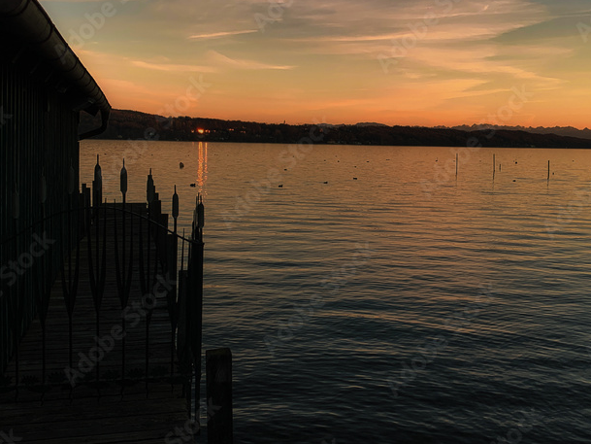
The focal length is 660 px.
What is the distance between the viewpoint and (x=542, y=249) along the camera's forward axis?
34007 millimetres

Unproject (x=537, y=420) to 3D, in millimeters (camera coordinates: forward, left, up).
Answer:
(12298, -4655, -3827)

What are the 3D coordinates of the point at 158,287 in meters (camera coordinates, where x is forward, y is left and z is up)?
(14.28, 2.86, -1.37)

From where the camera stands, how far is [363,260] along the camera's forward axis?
99.6 feet

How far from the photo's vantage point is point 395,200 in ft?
214

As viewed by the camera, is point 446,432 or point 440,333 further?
point 440,333

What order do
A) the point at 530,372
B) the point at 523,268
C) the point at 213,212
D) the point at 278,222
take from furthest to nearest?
the point at 213,212 > the point at 278,222 > the point at 523,268 > the point at 530,372

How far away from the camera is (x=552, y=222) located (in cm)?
4657

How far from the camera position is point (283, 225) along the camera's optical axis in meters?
43.8

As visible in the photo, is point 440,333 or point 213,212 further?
point 213,212

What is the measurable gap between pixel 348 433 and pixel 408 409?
1.61 metres

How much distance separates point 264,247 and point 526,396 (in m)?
22.2

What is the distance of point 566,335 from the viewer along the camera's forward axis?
17.9 meters

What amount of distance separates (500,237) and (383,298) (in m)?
18.7

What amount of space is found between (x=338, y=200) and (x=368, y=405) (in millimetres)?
51080

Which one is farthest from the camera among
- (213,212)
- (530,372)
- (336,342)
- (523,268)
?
(213,212)

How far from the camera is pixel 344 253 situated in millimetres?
32643

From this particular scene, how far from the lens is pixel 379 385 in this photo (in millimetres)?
14385

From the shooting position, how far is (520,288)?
2433 cm

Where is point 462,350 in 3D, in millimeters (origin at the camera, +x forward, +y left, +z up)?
(16812, -4354, -3349)

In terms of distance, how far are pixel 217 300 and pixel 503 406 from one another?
39.3 feet

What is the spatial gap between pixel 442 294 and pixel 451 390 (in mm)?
9608

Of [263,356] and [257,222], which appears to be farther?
[257,222]
